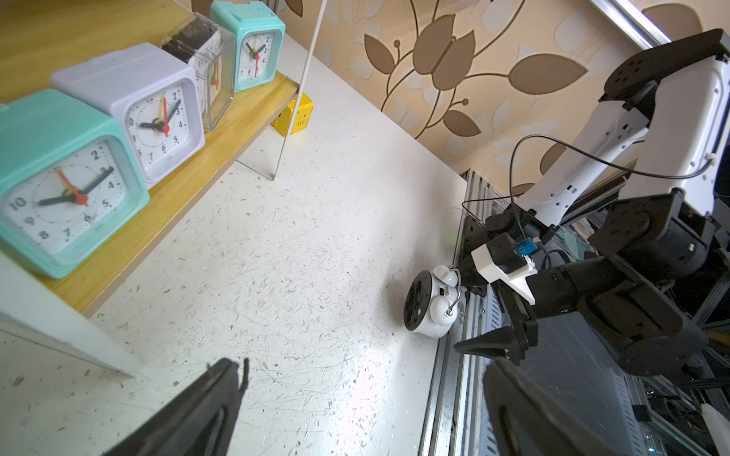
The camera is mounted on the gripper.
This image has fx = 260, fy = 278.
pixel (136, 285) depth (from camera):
11in
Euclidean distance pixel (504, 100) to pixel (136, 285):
31in
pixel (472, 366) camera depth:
16in
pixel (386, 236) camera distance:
19in
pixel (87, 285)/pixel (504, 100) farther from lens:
pixel (504, 100)
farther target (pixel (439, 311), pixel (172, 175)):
pixel (439, 311)
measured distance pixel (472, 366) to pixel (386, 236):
10in
